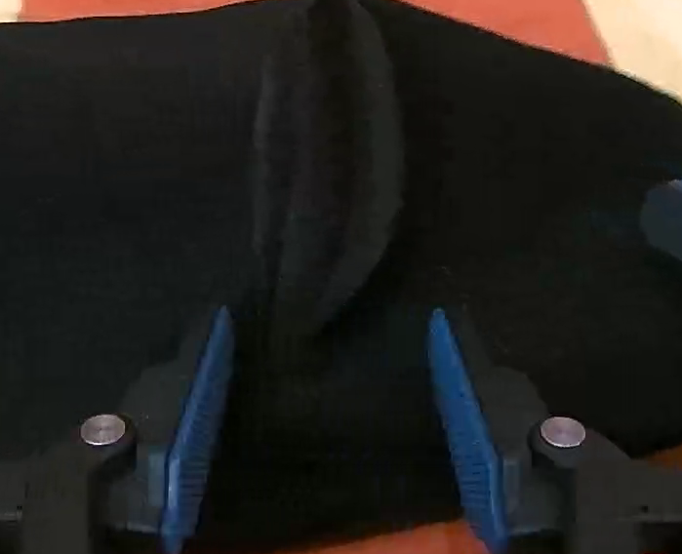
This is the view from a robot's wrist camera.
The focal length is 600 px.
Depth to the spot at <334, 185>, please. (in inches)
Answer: 5.2 inches
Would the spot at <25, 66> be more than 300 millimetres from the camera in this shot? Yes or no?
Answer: no
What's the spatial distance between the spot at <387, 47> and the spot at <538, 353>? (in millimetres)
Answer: 86 millimetres
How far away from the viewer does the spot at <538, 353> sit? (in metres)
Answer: 0.144 metres
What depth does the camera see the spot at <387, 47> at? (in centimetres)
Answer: 14.3 centimetres
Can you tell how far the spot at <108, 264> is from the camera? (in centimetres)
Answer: 13.0 centimetres
